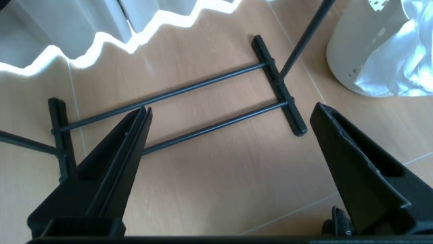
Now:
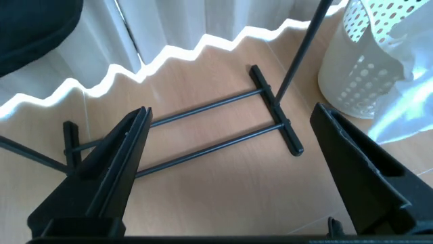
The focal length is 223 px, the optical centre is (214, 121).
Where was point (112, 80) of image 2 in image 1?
[100, 50]
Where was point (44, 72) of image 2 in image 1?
[20, 40]
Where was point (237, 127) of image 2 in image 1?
[237, 105]
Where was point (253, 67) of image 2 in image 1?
[256, 37]
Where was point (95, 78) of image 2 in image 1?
[80, 47]
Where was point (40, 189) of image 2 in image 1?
[30, 169]
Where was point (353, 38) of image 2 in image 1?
[376, 6]
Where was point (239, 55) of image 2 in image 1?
[241, 21]
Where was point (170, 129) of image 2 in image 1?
[166, 106]
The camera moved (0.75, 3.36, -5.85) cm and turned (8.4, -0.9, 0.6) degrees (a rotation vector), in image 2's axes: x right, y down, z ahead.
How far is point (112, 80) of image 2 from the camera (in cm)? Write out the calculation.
Match in image 1: (100, 50)
Lens distortion: small
Corrected for the turn = (100, 50) rotated by (-8.4, 0.9, -0.6) degrees = (108, 86)
Disparity in y = 86 - 80 = 6 px, too small to triangulate
Depth ≈ 94.0 cm
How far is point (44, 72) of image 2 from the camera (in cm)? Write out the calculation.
Match in image 1: (20, 40)
Lens distortion: small
Corrected for the turn = (20, 40) rotated by (-8.4, 0.9, -0.6) degrees = (33, 78)
Disparity in x = 33 - 44 = -11 px
Pixels from centre = 33 - 214 = -181 px
Depth = (focal length * move right - pixels from centre * move ahead) / disparity = (223 * 0.75 - (-181) * (-5.85)) / (-11) = (167.25 - 1058.85) / (-11) = -891.6 / (-11) = 81.1 cm
